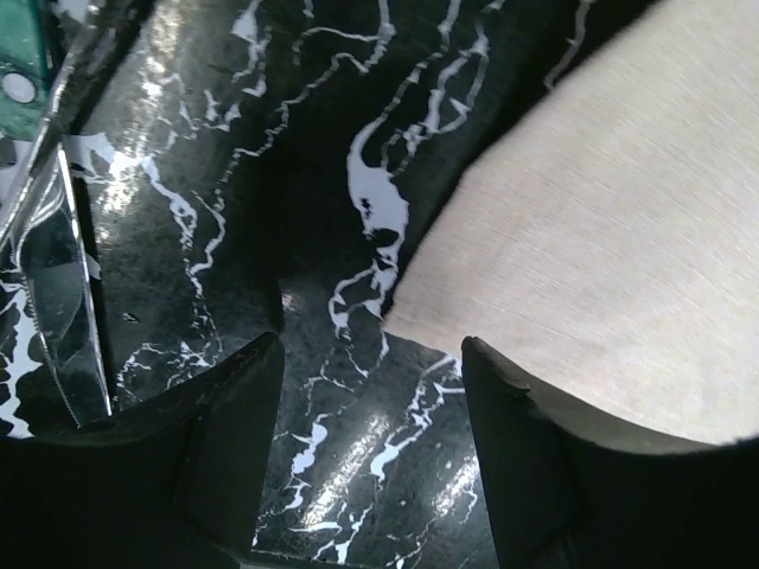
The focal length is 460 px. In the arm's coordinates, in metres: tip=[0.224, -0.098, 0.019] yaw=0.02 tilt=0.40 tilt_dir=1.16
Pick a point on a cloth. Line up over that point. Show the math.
Cloth: pixel (594, 245)
Where the gripper would land: (369, 326)
Offset right in the picture ≈ 0.079 m
Offset up in the picture ≈ 0.025 m
Picture right, in the arm's axes = (cos(yaw), sin(yaw)) = (cos(0.02), sin(0.02)) = (1.000, 0.020)
Picture up, in the arm's axes = (-sin(yaw), cos(yaw)) = (-0.020, 1.000)
Move = offset right × picture right + offset up × picture up = 0.079 × (1.000, 0.020) + 0.025 × (-0.020, 1.000) = (0.079, 0.027) m
Target = tip + move = (0.224, -0.098) + (0.079, 0.027) = (0.303, -0.071) m
Distance to move = √(0.079² + 0.027²) = 0.083 m
Lined up to begin with (within 0.02 m)? 0.083 ≥ 0.02, so no
